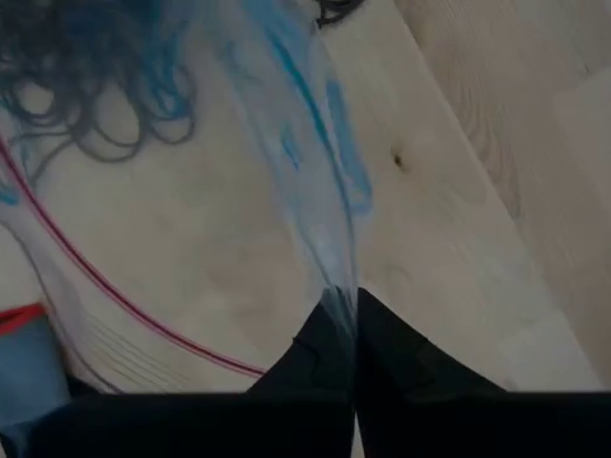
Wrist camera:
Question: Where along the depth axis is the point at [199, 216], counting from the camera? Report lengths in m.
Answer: Approximately 0.250 metres.

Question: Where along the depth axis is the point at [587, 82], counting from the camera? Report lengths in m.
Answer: Approximately 0.205 metres.

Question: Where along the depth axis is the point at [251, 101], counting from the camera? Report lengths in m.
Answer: Approximately 0.230 metres.

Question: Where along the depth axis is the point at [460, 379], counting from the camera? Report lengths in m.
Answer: Approximately 0.059 metres.

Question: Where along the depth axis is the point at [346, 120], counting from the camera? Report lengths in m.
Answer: Approximately 0.225 metres.

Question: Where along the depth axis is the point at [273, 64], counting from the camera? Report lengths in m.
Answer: Approximately 0.224 metres.

